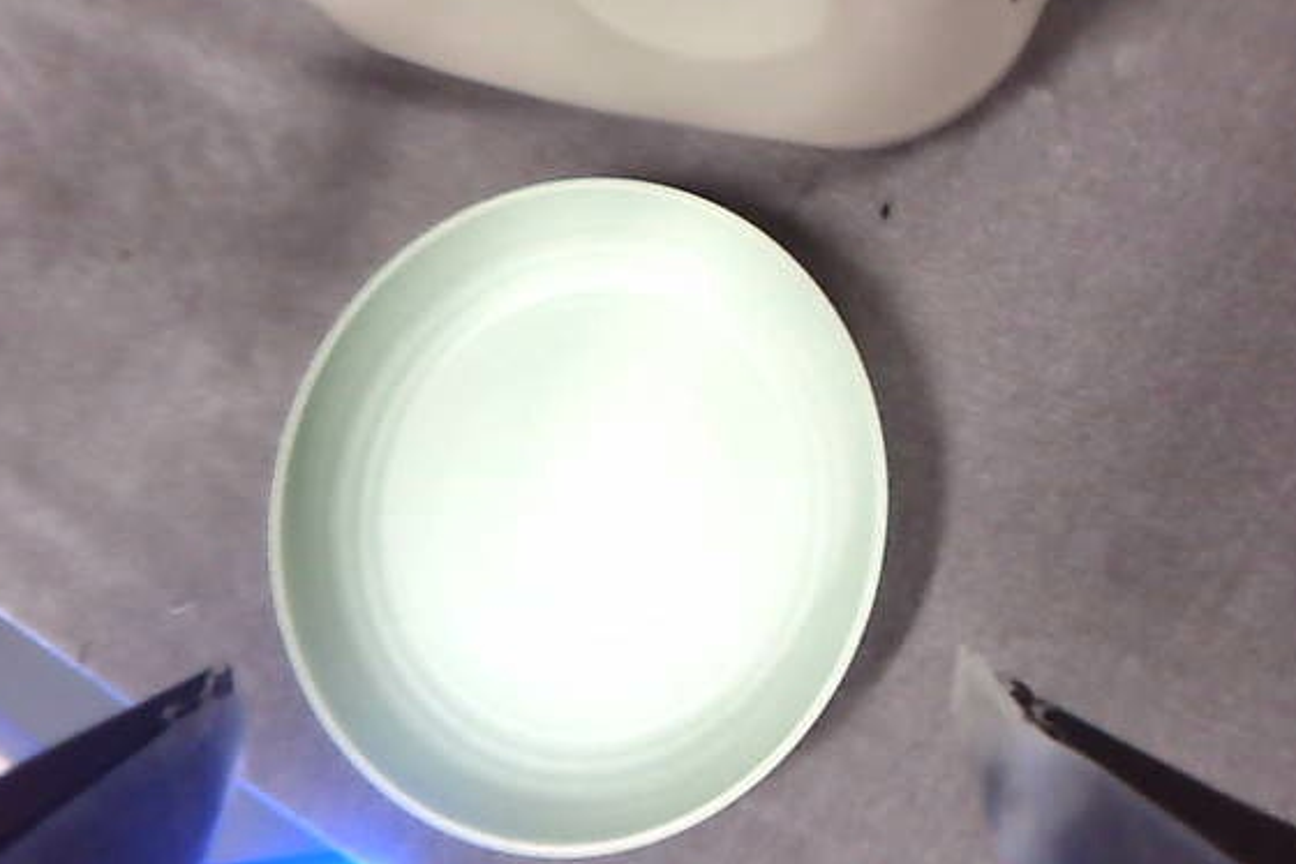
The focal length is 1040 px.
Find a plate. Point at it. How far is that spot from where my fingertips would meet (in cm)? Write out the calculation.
Where the fingertips would meet: at (609, 694), depth ~ 13.4 cm
Plate: at (581, 509), depth ~ 32.7 cm
Ahead = object depth - fingertip depth = 32.7 - 13.4 = 19.3 cm
Right of the fingertips ~ -0.9 cm
Down from the fingertips ~ -2.1 cm
Straight-line distance = sqrt(ahead**2 + right**2 + down**2) = sqrt(19.3**2 + (-0.9)**2 + (-2.1)**2) = 19.4 cm
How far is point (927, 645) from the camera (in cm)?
28.7
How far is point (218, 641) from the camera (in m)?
0.38
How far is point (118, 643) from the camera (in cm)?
39.7
